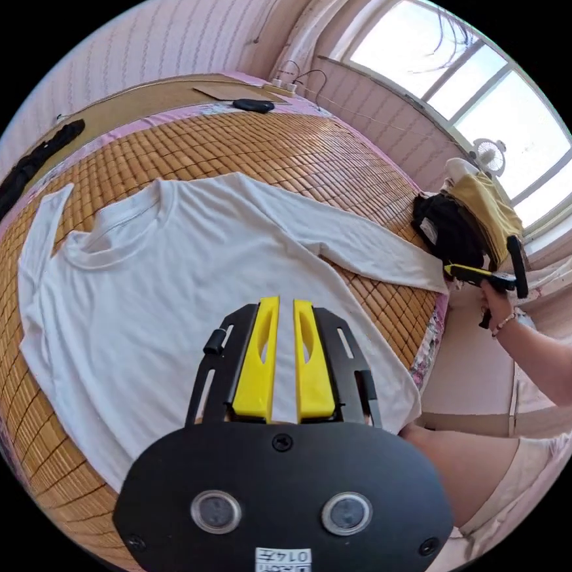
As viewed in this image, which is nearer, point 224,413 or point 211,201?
point 224,413

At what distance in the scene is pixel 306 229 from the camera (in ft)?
1.048

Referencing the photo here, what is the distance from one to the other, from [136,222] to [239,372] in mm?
292

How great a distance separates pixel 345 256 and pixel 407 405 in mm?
310

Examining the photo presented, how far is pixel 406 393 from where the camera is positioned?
26.3 cm

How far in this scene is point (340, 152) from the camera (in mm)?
534

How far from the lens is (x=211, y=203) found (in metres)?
0.274

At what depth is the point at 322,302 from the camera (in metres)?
0.268

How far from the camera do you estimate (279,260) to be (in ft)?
0.897

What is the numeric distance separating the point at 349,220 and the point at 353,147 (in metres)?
0.508

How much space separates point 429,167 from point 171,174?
154.5 centimetres

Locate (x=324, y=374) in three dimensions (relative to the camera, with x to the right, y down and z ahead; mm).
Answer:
(16, 37, 71)

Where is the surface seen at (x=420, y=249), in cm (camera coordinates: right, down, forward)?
(38.4, -11.0, 44.4)

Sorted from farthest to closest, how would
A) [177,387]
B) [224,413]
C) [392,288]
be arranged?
[392,288] > [177,387] > [224,413]

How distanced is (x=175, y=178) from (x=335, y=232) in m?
0.324

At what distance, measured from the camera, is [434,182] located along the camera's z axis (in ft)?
3.170

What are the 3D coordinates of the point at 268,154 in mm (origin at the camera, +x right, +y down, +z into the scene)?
(-44, -322, 392)

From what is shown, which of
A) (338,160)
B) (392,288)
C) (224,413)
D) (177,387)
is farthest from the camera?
(338,160)

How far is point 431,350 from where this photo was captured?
1.093 ft

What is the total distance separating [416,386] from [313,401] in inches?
14.65

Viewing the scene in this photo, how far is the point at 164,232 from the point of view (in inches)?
9.27

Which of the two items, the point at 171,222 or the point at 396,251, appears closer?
the point at 171,222
